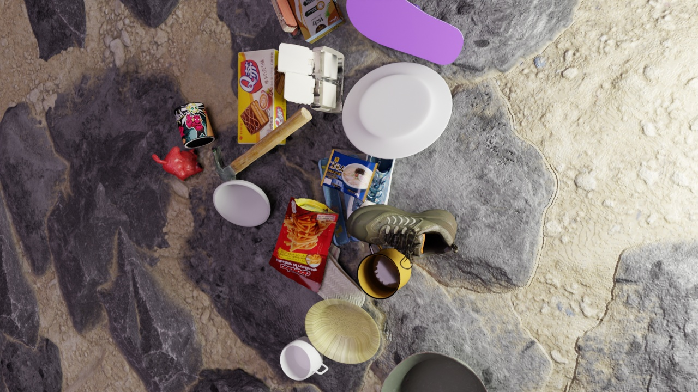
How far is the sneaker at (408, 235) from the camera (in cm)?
103.9
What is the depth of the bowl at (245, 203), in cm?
128.0
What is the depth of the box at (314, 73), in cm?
113.1
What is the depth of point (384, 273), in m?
1.08
